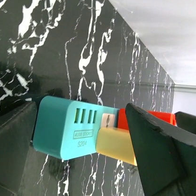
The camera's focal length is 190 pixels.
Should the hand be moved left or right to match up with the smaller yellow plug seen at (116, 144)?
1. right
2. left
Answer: 1.
